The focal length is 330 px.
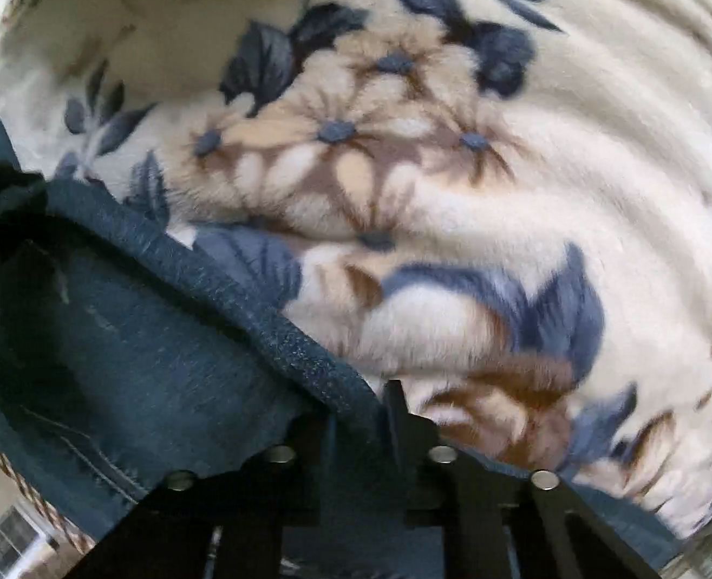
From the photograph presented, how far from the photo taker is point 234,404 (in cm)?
10.8

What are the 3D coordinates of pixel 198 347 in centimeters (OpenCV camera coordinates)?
(-5.5, 2.0, 10.6)

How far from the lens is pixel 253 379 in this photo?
0.106 meters

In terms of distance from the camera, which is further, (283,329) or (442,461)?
(283,329)

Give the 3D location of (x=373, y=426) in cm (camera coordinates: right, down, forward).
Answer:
(0.5, 4.2, 9.6)

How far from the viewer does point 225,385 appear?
0.108 m

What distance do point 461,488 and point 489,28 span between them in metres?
0.142

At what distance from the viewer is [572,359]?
0.105 meters

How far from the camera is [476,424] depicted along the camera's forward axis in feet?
0.367

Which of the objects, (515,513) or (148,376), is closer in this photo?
(515,513)

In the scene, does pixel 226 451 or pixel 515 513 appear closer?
pixel 515 513

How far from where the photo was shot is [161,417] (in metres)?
0.112

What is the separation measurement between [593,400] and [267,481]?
127mm

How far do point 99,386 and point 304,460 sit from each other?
10.8 cm

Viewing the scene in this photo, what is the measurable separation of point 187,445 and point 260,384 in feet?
0.159

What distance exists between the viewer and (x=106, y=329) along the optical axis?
0.349ft

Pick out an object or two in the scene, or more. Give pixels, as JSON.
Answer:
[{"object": "blanket", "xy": [472, 207]}]

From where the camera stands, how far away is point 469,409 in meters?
0.112
